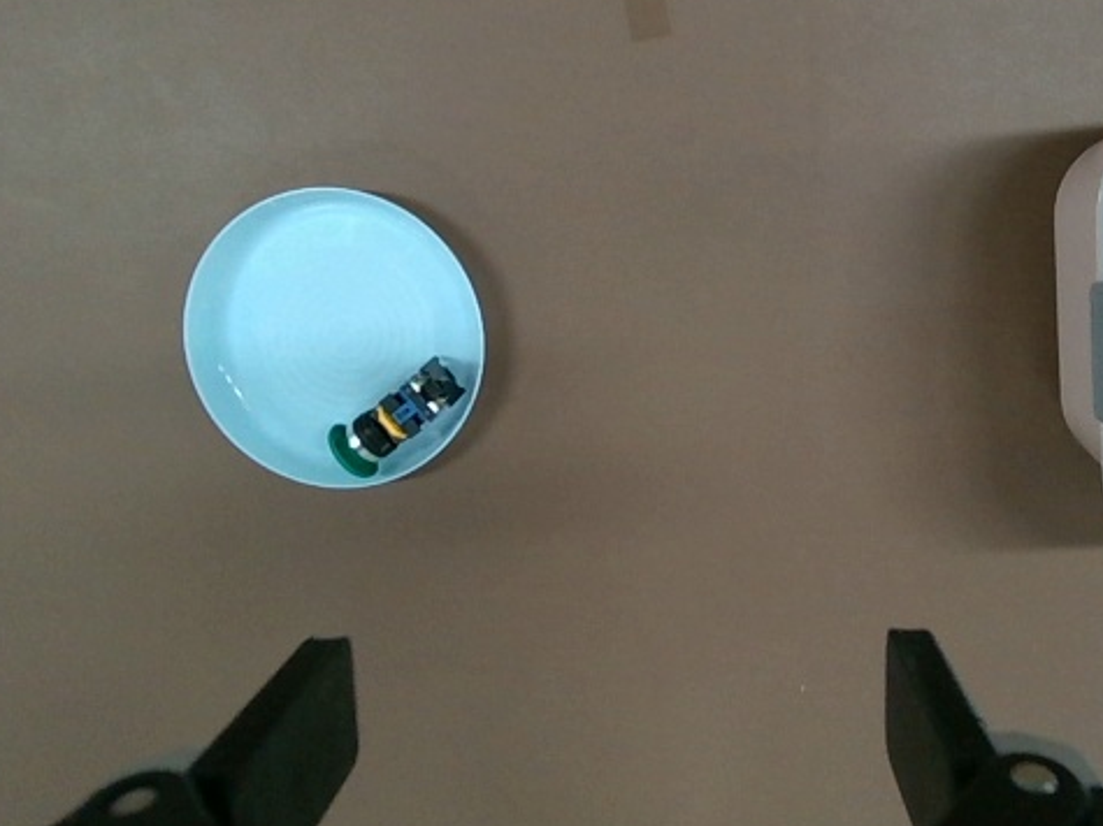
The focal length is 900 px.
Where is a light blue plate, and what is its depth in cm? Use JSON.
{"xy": [328, 288], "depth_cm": 55.2}
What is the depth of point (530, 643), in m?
0.584
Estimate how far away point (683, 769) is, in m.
0.593
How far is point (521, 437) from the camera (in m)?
0.563
